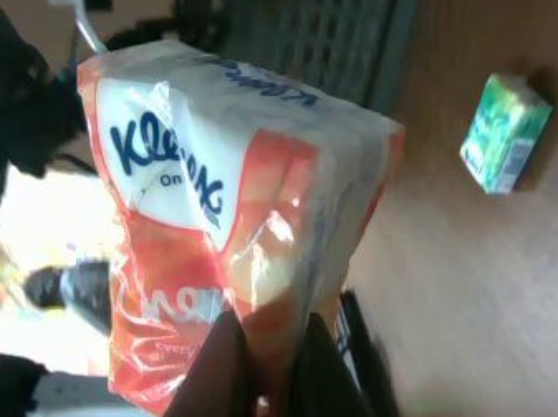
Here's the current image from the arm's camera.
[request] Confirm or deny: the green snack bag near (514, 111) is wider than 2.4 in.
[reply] no
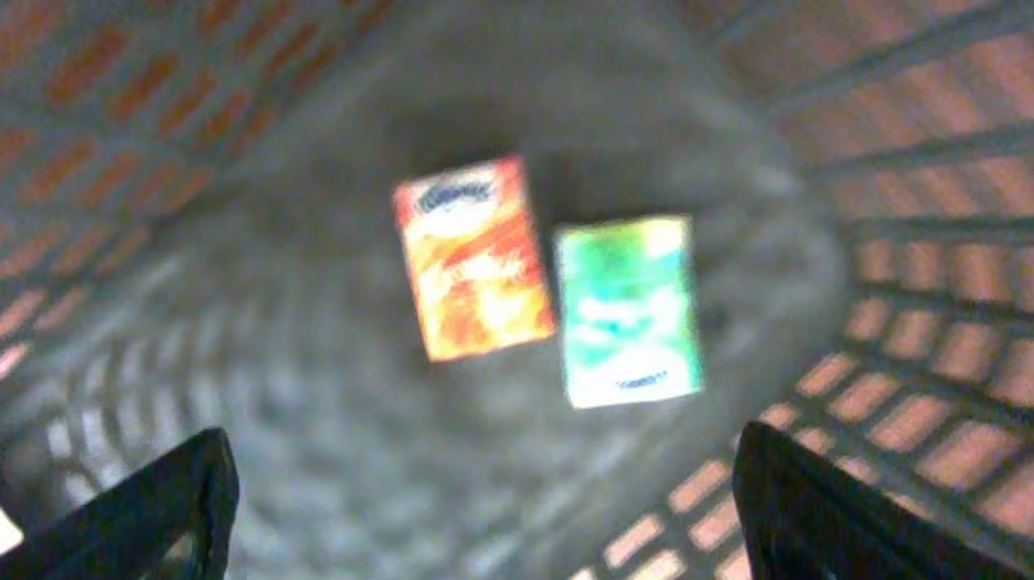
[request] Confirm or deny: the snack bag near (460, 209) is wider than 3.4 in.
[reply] no
